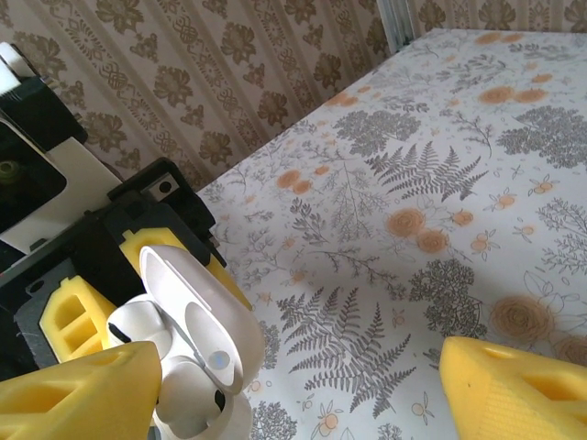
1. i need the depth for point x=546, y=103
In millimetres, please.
421
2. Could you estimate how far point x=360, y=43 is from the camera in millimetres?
753
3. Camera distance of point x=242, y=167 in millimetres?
640
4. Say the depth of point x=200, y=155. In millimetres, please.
702
